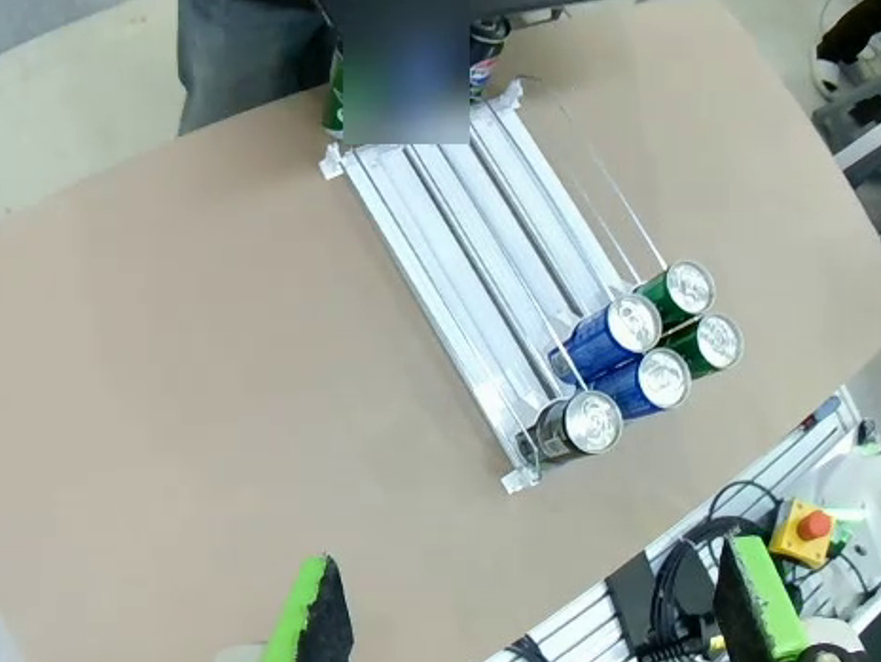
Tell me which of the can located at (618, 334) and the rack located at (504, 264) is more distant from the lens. The rack.
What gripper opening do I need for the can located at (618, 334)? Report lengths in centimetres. 5.0 cm, roughly.
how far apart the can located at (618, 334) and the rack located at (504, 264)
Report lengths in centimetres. 18.1 cm
